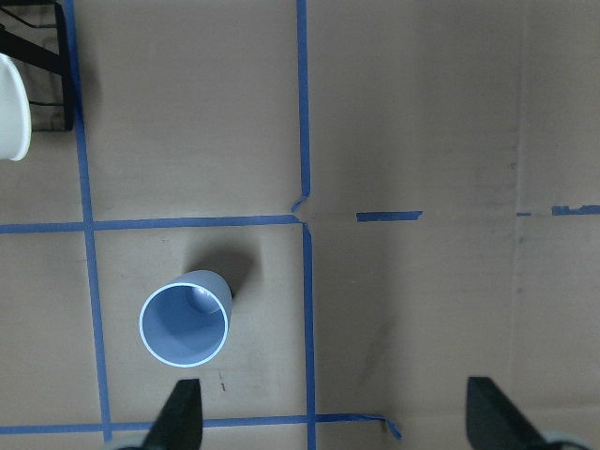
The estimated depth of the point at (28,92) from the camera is 45 centimeters.
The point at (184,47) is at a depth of 46 centimeters.
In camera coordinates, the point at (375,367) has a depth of 51 centimeters.
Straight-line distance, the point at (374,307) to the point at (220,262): 18 centimeters.
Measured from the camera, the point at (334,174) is 48 centimeters away.
